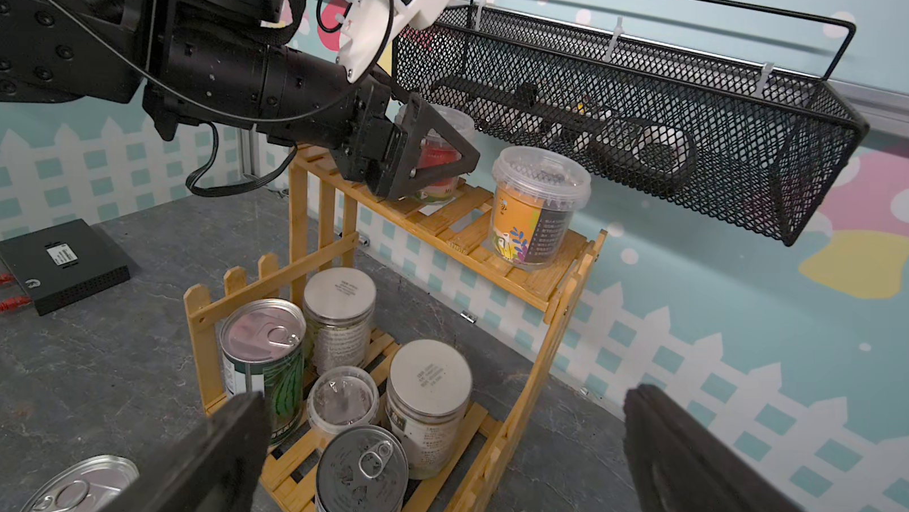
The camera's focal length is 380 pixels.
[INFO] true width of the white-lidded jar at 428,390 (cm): 7.5
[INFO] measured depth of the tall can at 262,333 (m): 0.365
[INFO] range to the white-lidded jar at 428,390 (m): 0.369
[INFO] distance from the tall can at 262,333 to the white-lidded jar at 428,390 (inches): 6.6
